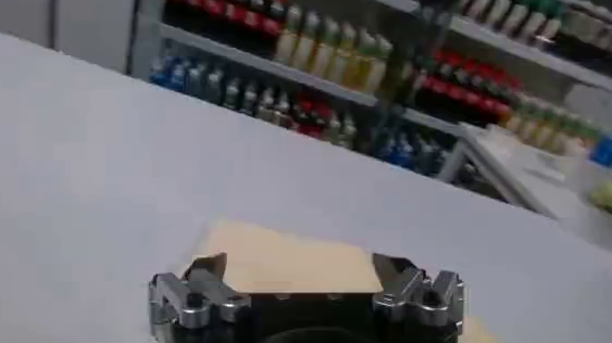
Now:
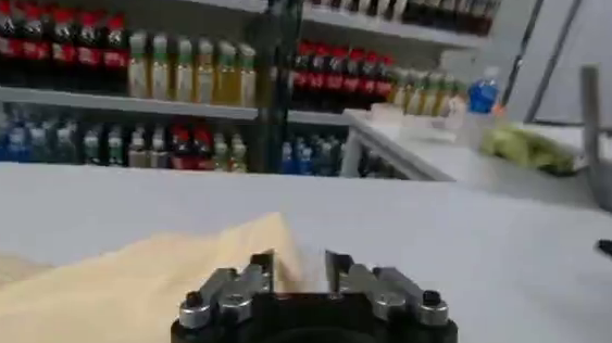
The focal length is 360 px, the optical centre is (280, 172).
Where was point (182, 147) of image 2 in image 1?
[302, 114]
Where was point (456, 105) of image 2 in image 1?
[574, 147]
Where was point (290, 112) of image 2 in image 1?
[407, 109]
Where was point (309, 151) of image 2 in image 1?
[409, 148]
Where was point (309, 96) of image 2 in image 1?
[429, 99]
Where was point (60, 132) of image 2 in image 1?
[210, 76]
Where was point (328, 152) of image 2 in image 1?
[428, 154]
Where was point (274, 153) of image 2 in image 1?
[380, 142]
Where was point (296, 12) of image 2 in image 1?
[443, 19]
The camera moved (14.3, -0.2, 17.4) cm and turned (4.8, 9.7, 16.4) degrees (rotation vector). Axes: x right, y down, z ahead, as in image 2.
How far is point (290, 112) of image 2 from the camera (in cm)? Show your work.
In image 1: (407, 109)
Lens distortion: small
With the camera's turn undone = (407, 109) rotated by (-4.8, -9.7, -16.4) degrees = (324, 118)
Shift in x = 324 - 290 = 34 px
Pixels from centre = 324 - 280 = 44 px
Depth = (focal length * move right - pixels from centre * move ahead) / shift = (360 * 14.3 - 44 * 17.4) / 34 = (5148 - 765.6) / 34 = 4382.4 / 34 = 128.9 cm
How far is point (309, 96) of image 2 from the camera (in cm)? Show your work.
In image 1: (429, 99)
Lens distortion: small
With the camera's turn undone = (429, 99) rotated by (-4.8, -9.7, -16.4) degrees = (340, 104)
Shift in x = 340 - 309 = 31 px
Pixels from centre = 340 - 280 = 60 px
Depth = (focal length * move right - pixels from centre * move ahead) / shift = (360 * 14.3 - 60 * 17.4) / 31 = (5148 - 1044) / 31 = 4104 / 31 = 132.4 cm
